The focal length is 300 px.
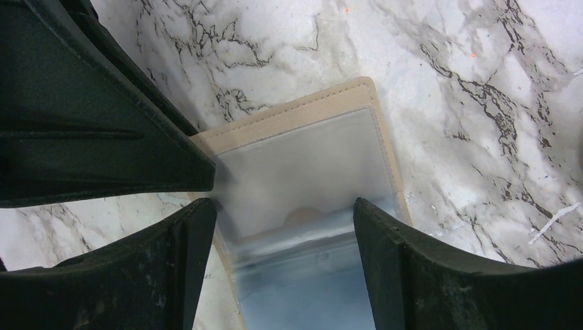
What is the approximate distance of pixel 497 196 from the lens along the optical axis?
0.463ft

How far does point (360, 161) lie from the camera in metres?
0.15

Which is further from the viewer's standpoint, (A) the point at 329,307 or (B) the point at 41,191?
(A) the point at 329,307

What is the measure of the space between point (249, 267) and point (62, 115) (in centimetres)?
11.2

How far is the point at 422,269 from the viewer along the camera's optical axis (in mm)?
70

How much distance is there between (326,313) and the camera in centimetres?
15.9

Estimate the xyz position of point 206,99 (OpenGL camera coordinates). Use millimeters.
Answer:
(-48, 37, -166)

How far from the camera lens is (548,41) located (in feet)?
0.44

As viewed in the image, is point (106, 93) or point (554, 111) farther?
point (554, 111)

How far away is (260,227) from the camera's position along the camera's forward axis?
0.16 m

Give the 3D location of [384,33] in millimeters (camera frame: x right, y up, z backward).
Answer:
(45, 66, -146)

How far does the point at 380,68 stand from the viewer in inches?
5.81

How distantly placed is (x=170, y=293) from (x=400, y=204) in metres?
0.11

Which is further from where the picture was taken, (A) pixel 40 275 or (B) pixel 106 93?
(B) pixel 106 93

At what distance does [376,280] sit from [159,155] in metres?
0.10

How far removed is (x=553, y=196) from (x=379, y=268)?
0.10 m

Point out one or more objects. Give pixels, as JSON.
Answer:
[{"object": "clear sleeves", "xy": [303, 172]}]

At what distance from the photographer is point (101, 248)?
0.275 ft
